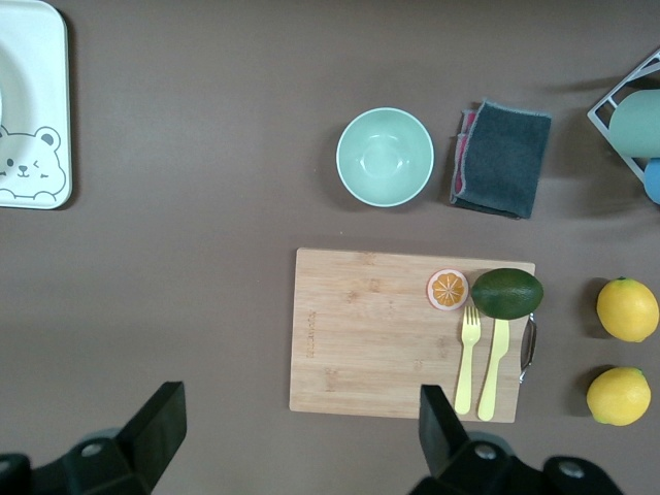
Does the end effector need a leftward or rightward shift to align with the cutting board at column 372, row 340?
I'm going with right.

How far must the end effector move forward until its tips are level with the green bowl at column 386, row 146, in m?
Roughly 0.380 m.

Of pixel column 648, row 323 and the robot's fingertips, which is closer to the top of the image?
Pixel column 648, row 323 is closer to the top edge than the robot's fingertips.

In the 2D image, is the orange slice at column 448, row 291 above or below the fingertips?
In the 2D image, the orange slice at column 448, row 291 is above the fingertips.

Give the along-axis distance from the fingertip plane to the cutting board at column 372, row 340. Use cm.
38.6 cm ahead.

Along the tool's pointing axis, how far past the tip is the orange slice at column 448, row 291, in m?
About 0.379 m.

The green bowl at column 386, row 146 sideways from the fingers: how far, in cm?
Roughly 8.5 cm right for the green bowl at column 386, row 146.

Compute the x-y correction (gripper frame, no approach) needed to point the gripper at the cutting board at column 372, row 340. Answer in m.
In the end effector's frame, pointing the fingers straight at the cutting board at column 372, row 340 calls for a shift of 0.071 m right and 0.115 m down.

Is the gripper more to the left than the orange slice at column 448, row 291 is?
yes

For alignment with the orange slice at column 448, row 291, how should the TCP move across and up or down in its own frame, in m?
To center the orange slice at column 448, row 291 on the tool axis, the gripper moves 0.173 m right and 0.042 m down.

